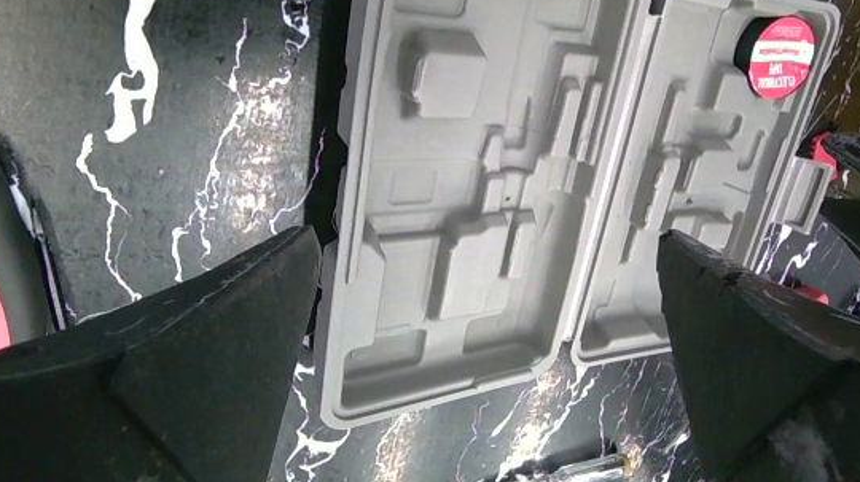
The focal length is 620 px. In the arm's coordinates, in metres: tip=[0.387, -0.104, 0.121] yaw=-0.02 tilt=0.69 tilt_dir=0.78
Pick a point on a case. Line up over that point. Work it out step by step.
Case: pixel (505, 202)
Where the gripper would land: (366, 133)
Gap right in the picture ≈ 0.065 m
Gap up in the picture ≈ -0.048 m
Picture right, in the arm's axes = (cos(yaw), sin(yaw)) = (cos(-0.02), sin(-0.02)) = (1.000, -0.020)
Picture up, in the arm's axes = (-sin(yaw), cos(yaw)) = (0.020, 1.000)
Move = gap right · picture right + gap up · picture up = 0.065 · (1.000, -0.020) + (-0.048) · (0.020, 1.000) = (0.064, -0.049) m
Goal = tip + move = (0.387, -0.104) + (0.064, -0.049) = (0.451, -0.153) m
Distance to move = √(0.064² + (-0.049)²) = 0.081 m
Lined up already (within 0.02 m)? 0.081 ≥ 0.02, so no
